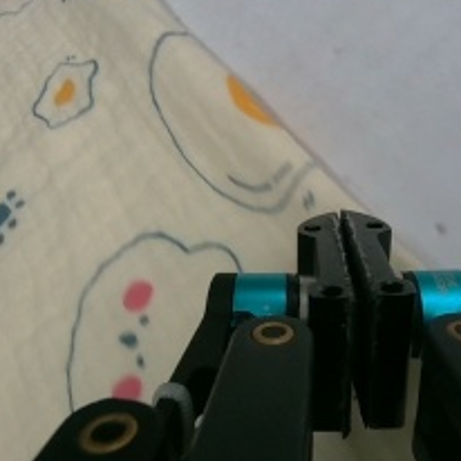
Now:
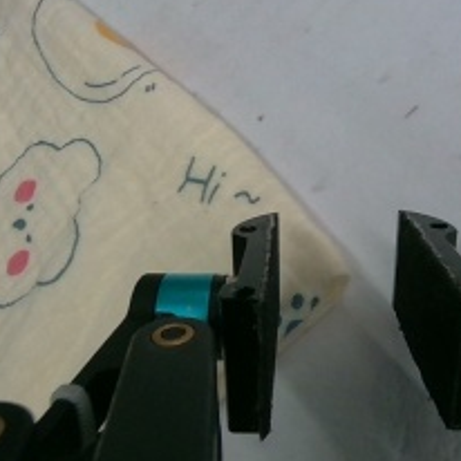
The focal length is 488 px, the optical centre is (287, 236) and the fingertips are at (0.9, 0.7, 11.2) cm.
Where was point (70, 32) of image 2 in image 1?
[202, 100]
